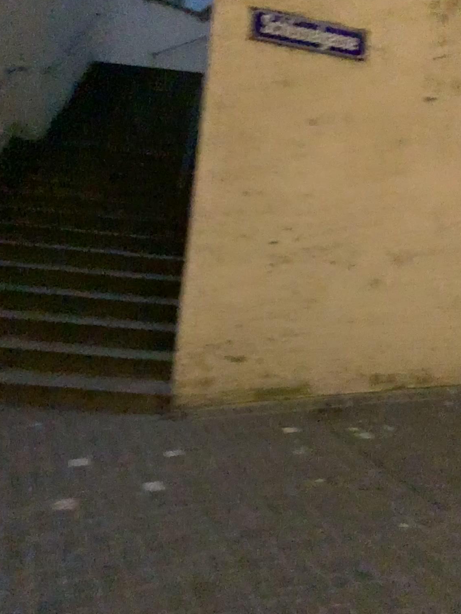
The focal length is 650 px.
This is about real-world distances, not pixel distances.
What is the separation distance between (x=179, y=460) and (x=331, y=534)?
40.8 inches

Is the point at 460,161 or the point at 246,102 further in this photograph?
the point at 460,161

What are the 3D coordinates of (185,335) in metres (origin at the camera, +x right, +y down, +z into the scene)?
(-0.32, 0.20, 4.54)

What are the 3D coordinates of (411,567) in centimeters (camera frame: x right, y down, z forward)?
(75, 108, 272)

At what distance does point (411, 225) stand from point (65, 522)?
326 cm

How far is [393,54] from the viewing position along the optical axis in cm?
469

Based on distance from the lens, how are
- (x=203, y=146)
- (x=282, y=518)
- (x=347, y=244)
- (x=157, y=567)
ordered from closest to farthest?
1. (x=157, y=567)
2. (x=282, y=518)
3. (x=203, y=146)
4. (x=347, y=244)

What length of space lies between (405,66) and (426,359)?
218 centimetres

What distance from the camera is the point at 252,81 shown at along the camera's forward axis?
178 inches

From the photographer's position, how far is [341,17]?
4.61 metres

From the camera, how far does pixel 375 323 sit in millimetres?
4859

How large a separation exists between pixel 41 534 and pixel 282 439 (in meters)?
1.72

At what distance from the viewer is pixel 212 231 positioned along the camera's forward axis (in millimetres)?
4516

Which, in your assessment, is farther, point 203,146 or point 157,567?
point 203,146

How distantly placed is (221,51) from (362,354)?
94.0 inches

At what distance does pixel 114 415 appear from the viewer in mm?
4392

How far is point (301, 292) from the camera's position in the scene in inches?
186

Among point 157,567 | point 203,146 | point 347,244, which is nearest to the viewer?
point 157,567

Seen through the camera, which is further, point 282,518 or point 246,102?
point 246,102

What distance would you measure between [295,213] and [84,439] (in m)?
2.13

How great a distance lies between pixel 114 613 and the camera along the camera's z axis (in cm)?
232

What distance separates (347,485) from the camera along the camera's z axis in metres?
3.47

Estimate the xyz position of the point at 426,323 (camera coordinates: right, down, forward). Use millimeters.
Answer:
(1486, 123, 4957)
